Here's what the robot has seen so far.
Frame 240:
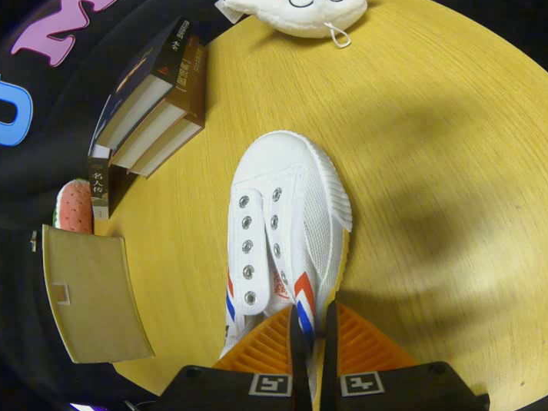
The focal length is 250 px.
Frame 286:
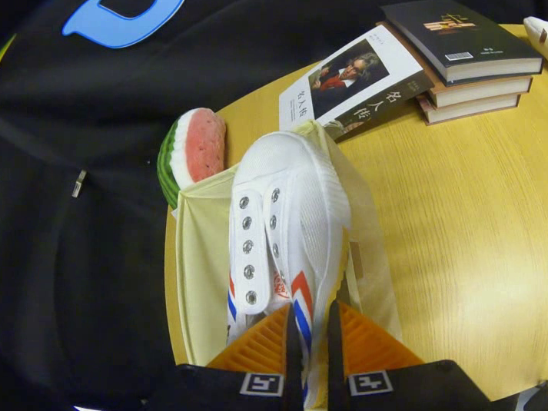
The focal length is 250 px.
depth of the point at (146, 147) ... 840 millimetres
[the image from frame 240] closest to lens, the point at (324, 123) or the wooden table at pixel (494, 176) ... The wooden table at pixel (494, 176)
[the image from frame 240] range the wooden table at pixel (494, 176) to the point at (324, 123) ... 148 millimetres
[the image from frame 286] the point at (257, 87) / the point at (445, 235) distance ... 665 millimetres
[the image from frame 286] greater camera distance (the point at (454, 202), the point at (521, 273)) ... The point at (454, 202)
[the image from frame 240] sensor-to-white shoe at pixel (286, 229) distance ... 140 millimetres
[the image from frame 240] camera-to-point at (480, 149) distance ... 125 millimetres
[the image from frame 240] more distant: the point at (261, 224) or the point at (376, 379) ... The point at (261, 224)
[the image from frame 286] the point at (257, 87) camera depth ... 674 millimetres
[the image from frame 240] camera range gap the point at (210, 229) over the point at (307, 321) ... 154 millimetres
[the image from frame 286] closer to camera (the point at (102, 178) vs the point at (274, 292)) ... The point at (274, 292)
